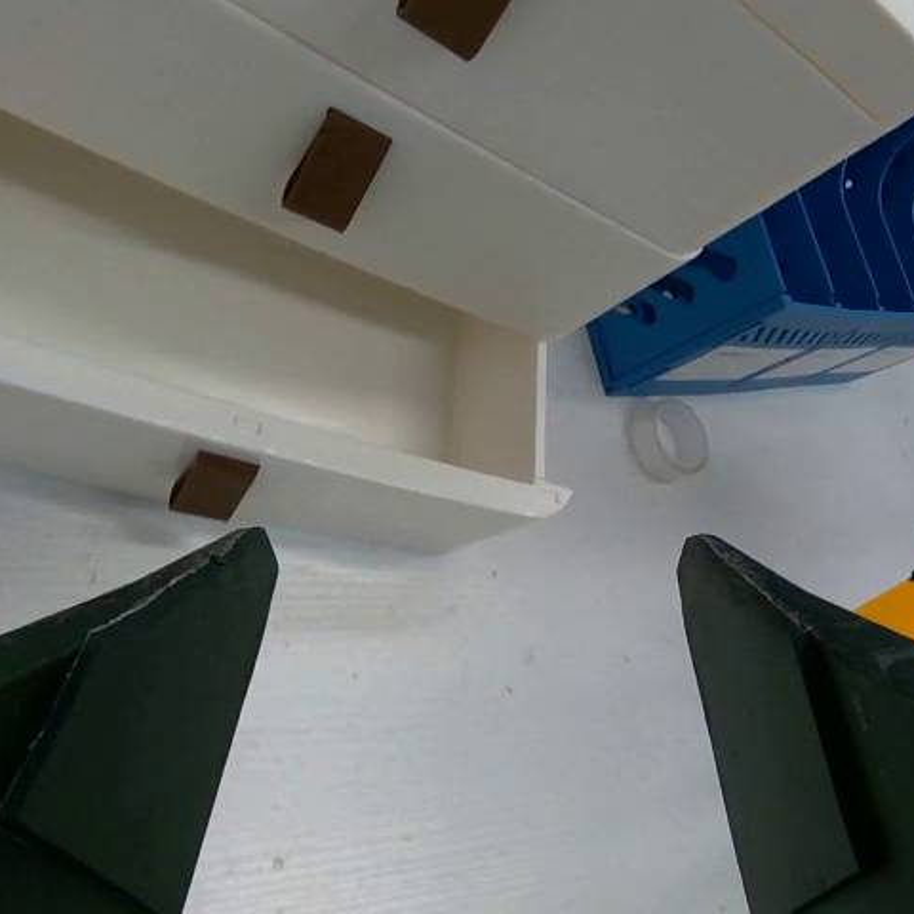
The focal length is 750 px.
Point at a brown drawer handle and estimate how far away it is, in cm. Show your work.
Position in the image: (330, 181)
Edge pixels: (306, 156), (366, 188)
Size in pixels = sqrt((366 - 306)^2 + (188 - 156)^2) = 68 px
True size: about 2.0 cm
Depth = focal length * true size / size in pixels = 750 * 2.0 / 68 = 22.1 cm
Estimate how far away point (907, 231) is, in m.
0.500
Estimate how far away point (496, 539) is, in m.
0.376
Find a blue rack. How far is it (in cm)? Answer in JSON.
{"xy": [854, 277], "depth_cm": 43.4}
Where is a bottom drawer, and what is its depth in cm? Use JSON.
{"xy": [105, 328], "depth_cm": 29.1}
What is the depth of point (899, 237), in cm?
50.1
